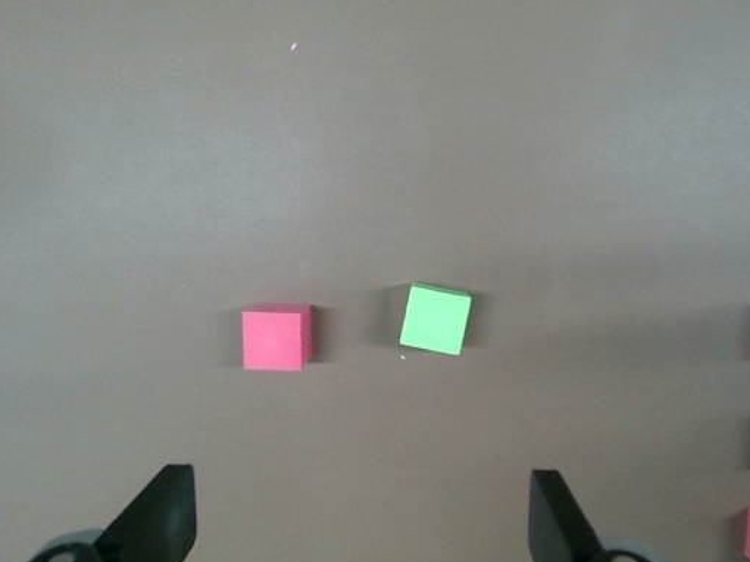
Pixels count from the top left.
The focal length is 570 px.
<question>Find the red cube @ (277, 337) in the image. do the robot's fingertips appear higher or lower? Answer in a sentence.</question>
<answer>In the image, the robot's fingertips appear lower than the red cube @ (277, 337).</answer>
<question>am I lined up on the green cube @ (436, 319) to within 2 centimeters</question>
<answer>no</answer>
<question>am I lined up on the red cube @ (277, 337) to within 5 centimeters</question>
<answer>no</answer>
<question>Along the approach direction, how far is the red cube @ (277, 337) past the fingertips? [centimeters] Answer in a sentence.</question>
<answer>For the fingertips to be even with the red cube @ (277, 337), the arm must advance 40.5 centimeters.</answer>
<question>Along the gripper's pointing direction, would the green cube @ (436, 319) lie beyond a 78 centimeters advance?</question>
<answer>no</answer>
